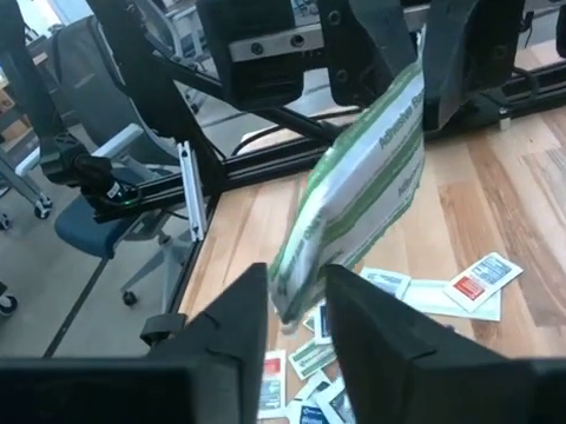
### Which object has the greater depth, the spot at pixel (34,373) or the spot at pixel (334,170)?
The spot at pixel (334,170) is deeper.

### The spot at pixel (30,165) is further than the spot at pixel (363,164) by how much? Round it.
by 138 cm

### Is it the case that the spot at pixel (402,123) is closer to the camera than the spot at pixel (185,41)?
yep

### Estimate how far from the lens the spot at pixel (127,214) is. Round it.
70 cm, roughly.

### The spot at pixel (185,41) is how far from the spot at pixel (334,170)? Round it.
Approximately 368 cm.

